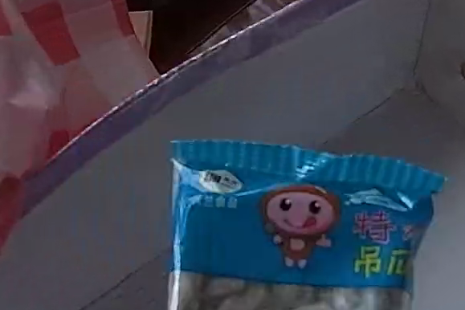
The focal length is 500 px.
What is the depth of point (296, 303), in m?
0.12
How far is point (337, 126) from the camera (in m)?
0.28
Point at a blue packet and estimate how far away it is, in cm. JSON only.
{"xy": [289, 306], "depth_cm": 12.1}
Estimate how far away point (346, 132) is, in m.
0.29
